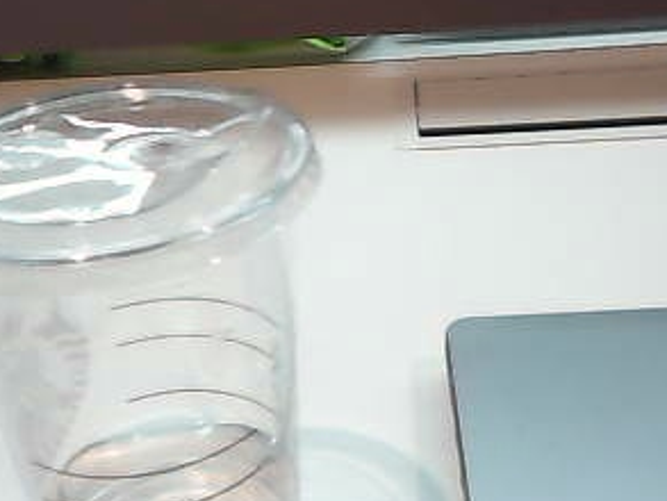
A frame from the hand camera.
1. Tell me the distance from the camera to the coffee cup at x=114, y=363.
Looks like 20.4 centimeters.
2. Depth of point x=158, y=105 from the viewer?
Roughly 22.7 centimeters.
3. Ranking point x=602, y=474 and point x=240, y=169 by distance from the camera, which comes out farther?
Point x=602, y=474 is more distant.
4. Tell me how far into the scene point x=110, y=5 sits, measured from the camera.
Approximately 67.8 centimeters.
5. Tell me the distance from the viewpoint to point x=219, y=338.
Approximately 21.4 centimeters.
